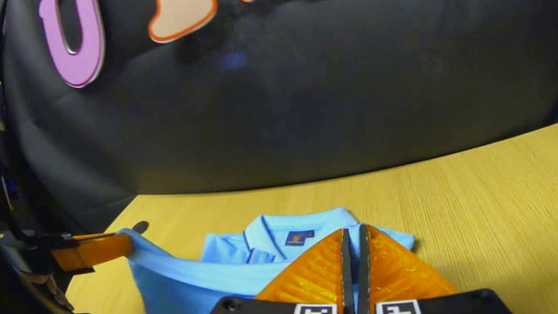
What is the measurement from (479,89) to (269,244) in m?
0.402

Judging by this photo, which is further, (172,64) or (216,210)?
(216,210)

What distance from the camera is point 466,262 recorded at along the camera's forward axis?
0.217 meters

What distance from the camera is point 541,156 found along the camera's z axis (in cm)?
25.6

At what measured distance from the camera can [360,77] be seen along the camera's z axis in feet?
1.066

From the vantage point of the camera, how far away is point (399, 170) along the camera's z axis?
39.9 cm

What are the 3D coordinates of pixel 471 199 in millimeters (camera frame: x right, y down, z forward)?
(247, 77, 281)

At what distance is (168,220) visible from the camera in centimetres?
51.7

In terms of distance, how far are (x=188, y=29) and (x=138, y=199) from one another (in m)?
0.532

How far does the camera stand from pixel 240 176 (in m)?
0.491

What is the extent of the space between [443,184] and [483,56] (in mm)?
223

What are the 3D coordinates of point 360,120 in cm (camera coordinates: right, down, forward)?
(11.8, -5.9, 36.6)

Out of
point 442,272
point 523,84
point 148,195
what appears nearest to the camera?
point 442,272

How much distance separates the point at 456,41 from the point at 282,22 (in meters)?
0.239

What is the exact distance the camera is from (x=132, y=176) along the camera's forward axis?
58.7 centimetres

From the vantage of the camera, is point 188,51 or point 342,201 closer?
point 188,51

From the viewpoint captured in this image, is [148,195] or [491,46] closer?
[491,46]

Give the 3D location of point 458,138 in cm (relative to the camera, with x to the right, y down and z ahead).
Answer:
(28.3, -2.4, 35.1)

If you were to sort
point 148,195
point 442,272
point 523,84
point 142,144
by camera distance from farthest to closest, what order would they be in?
point 148,195 > point 142,144 > point 523,84 > point 442,272

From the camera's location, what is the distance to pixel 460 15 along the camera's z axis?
23.5cm

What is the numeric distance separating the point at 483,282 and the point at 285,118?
35.6 centimetres

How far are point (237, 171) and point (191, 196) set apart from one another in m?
0.164

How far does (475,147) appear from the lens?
0.356 metres
